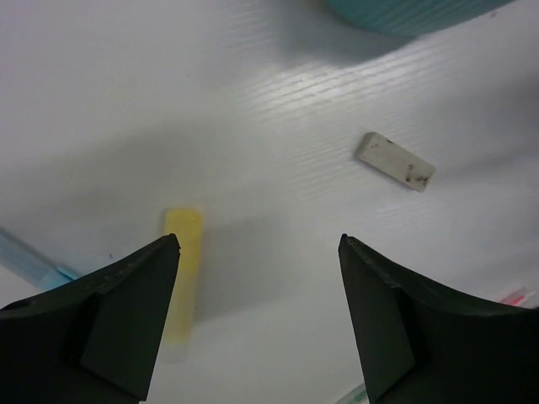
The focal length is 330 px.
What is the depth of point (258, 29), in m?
0.207
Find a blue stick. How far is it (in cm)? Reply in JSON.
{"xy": [29, 257], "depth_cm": 21.7}
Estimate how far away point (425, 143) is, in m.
0.236
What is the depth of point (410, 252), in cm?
25.4
